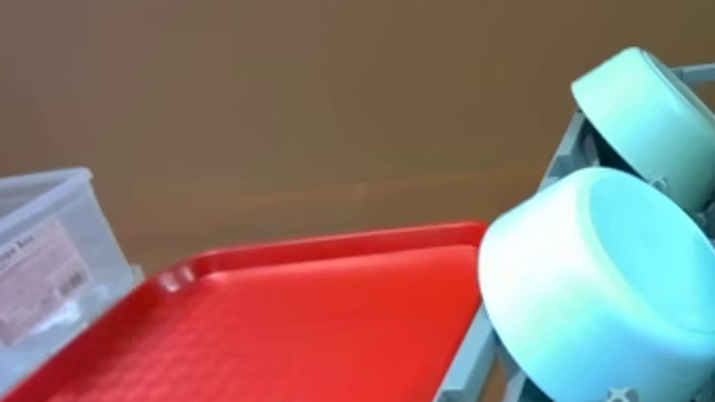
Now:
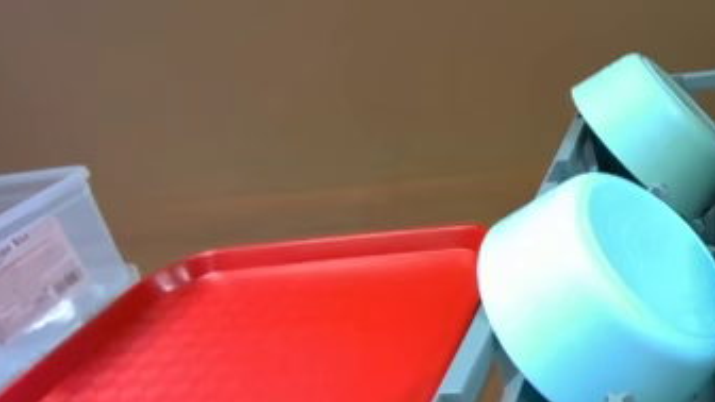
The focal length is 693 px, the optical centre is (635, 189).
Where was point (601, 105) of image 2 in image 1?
[601, 99]
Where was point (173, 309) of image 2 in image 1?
[178, 309]
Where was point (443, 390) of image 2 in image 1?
[445, 387]
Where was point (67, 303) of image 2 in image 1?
[72, 304]
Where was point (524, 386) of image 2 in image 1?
[526, 383]
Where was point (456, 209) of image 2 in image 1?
[457, 206]
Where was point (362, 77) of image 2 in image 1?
[363, 75]
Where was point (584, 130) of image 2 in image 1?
[584, 125]
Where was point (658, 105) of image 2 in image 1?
[659, 99]
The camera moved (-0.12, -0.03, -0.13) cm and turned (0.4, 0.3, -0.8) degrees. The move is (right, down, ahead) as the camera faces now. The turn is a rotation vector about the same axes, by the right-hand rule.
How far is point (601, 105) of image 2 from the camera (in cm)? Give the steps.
Same point in image 1: (601, 99)
Lens distortion: small
With the camera's turn undone = (601, 99) rotated by (-0.4, -0.3, 0.8) degrees = (599, 103)
Parallax in x = 599 - 601 = -2 px, too small to triangulate
Depth ≈ 41.1 cm
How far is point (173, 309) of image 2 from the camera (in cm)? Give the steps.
Same point in image 1: (178, 309)
Lens distortion: small
With the camera's turn undone = (178, 309) rotated by (-0.4, -0.3, 0.8) degrees = (171, 308)
Parallax in x = 171 - 173 = -2 px, too small to triangulate
Depth ≈ 51.1 cm
